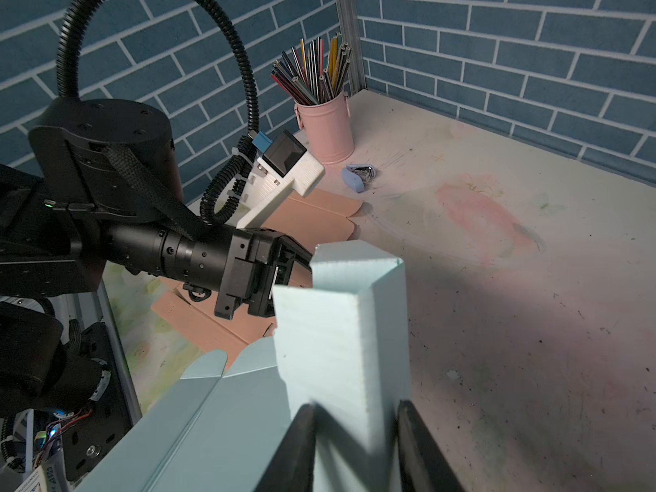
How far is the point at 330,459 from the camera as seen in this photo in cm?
8.5

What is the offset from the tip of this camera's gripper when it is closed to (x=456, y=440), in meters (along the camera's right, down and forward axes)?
(0.122, 0.128, 0.169)

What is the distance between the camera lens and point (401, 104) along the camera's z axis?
2.161 feet

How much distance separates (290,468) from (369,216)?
0.426 m

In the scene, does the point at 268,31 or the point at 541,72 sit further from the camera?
the point at 268,31

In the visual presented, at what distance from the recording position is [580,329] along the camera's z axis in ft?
0.946

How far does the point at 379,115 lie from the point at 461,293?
46.2cm

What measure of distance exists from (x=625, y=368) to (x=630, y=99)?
0.357 m

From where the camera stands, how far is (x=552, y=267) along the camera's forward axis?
338 millimetres

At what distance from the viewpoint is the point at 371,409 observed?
0.075m

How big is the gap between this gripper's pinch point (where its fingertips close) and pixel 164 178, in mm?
194

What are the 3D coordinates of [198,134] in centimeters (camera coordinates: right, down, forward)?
(-27.2, -22.0, 62.6)

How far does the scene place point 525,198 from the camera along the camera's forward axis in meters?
0.413

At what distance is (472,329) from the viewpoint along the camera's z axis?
32.0 cm

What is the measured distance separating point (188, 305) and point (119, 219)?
264 millimetres

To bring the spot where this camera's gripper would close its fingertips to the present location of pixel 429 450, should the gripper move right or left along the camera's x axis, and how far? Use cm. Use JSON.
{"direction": "right", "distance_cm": 1.9}

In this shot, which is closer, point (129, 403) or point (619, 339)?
point (619, 339)

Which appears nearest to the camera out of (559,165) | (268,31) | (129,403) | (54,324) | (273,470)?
(273,470)

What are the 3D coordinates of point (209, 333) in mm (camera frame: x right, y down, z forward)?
(-166, 118, 408)

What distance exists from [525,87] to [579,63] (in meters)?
0.080

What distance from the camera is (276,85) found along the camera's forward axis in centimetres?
67.8

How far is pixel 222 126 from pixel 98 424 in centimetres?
53.9

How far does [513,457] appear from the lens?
241 millimetres

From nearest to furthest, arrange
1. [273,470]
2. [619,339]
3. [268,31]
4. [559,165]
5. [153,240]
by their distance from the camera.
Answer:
1. [273,470]
2. [153,240]
3. [619,339]
4. [559,165]
5. [268,31]

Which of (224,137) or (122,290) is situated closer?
(122,290)

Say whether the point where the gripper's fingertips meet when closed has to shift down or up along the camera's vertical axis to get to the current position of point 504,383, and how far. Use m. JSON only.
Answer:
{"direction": "down", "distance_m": 0.085}

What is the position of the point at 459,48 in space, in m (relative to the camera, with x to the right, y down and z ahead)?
(0.255, -0.353, 0.526)
